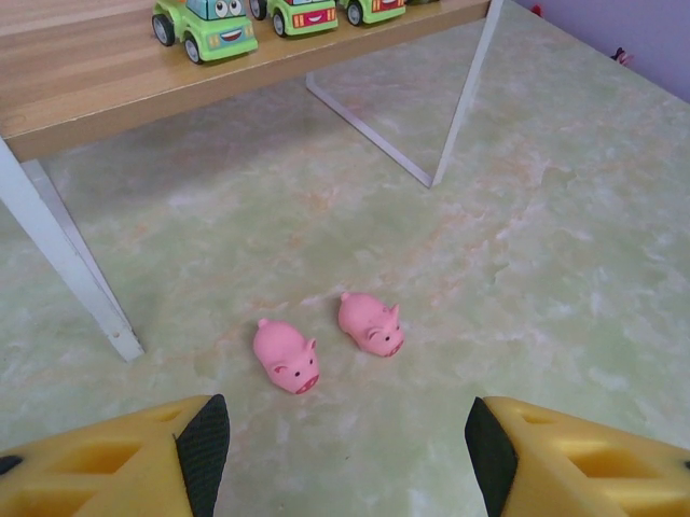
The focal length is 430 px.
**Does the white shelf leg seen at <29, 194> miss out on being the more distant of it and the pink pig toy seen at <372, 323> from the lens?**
Yes

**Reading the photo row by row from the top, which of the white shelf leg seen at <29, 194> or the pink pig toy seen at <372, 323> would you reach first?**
The white shelf leg

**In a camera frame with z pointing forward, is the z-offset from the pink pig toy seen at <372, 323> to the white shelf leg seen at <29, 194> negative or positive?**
Negative

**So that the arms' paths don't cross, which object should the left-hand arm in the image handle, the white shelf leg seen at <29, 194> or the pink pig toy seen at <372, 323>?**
The white shelf leg

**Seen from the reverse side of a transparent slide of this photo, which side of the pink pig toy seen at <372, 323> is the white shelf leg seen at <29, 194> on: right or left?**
Right

